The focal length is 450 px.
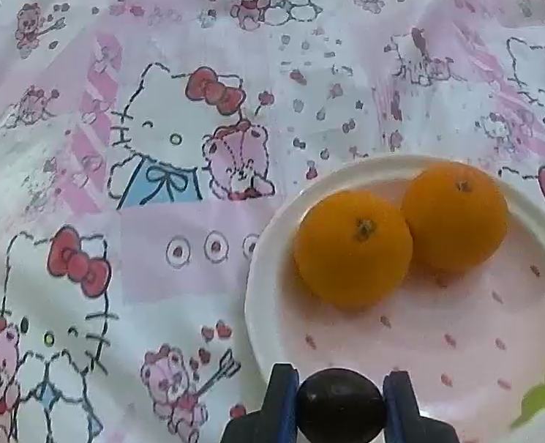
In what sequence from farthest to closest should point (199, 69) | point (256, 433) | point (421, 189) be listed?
point (199, 69) > point (421, 189) > point (256, 433)

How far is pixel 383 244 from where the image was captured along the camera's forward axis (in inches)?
8.66

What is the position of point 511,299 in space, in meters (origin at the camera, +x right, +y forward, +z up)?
(0.145, 0.244, -0.045)

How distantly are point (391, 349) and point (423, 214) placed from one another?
0.077 m

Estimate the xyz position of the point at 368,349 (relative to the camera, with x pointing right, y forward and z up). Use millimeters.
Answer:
(52, 236, -70)

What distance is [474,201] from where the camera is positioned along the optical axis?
0.226 meters

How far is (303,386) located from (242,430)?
0.024m

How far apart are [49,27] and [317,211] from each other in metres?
0.319

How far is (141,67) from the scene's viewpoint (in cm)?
33.8

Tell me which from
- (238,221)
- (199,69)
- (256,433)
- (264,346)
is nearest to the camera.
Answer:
(256,433)

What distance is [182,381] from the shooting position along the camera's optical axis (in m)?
0.219

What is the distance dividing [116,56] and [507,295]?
0.338 meters

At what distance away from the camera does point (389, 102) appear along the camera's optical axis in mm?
311

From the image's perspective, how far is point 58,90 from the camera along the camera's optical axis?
0.314m

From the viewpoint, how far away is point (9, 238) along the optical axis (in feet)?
0.826

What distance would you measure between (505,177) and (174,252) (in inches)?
8.84

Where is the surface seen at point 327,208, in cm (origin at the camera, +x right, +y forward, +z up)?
(2.8, 23.1, 0.7)

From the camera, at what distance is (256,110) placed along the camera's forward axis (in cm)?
31.1

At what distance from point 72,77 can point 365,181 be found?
24.0 cm

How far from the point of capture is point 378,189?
27.8 cm

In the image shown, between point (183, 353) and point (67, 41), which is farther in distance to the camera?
point (67, 41)

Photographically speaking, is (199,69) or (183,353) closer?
(183,353)
